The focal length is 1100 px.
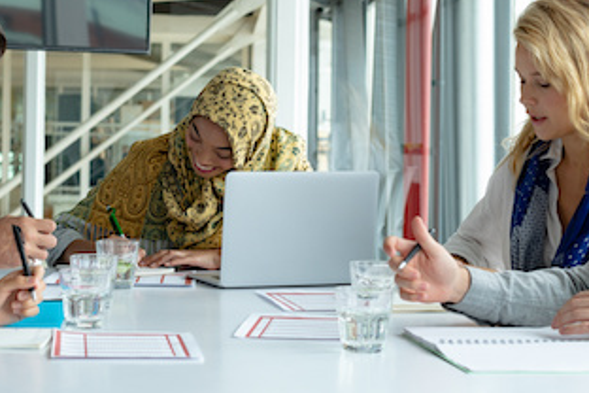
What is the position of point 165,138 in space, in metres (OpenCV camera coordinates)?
(-0.39, -0.17, 3.24)

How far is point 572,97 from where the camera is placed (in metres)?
2.29

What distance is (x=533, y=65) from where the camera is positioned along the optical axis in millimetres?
2347

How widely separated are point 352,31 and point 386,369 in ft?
9.28

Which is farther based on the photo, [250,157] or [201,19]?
[201,19]

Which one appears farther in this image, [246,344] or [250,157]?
[250,157]

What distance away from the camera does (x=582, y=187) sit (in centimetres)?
238

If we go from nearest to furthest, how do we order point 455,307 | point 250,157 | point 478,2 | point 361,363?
1. point 361,363
2. point 455,307
3. point 250,157
4. point 478,2

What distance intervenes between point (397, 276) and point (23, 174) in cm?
280

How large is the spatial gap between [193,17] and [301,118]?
714 millimetres

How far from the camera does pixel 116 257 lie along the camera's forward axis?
208cm

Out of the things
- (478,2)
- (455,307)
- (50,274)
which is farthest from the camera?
(478,2)

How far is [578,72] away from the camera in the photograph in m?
2.30

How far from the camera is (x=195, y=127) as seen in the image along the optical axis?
9.75ft

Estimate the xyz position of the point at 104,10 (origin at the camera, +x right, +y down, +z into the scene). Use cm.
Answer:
(-65, -63, 367)

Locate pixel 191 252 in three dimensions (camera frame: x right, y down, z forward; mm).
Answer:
(-241, 130, 2562)

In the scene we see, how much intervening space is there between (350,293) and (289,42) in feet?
8.59

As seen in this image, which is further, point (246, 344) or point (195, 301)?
point (195, 301)

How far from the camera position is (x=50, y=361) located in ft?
4.73

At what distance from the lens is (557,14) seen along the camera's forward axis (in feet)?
7.68

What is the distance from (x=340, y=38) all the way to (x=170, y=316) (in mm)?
2485

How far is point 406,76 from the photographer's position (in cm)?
415

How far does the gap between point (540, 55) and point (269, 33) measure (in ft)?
6.50
